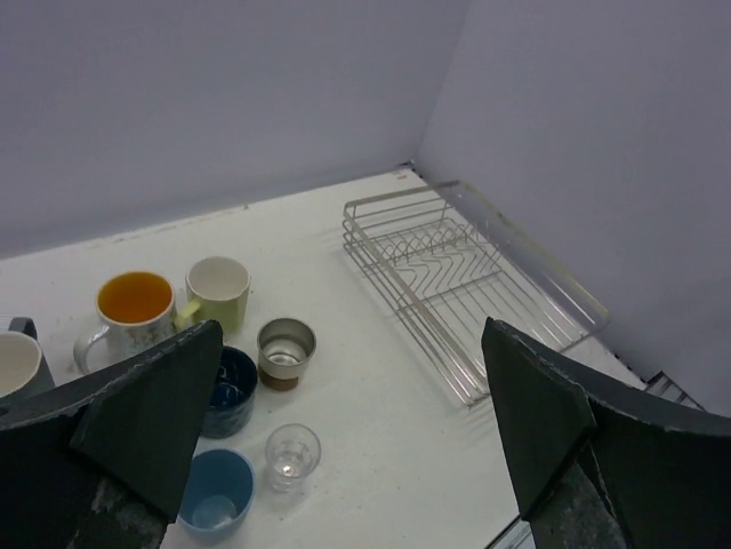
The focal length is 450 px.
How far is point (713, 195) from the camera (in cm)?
68.1
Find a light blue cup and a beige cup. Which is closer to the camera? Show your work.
Light blue cup: at (219, 488), depth ≈ 49.0 cm
Beige cup: at (217, 283), depth ≈ 60.5 cm
Compare the depths: 49.0 < 60.5
Closer: light blue cup
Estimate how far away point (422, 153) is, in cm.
112.9
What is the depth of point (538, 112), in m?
0.859
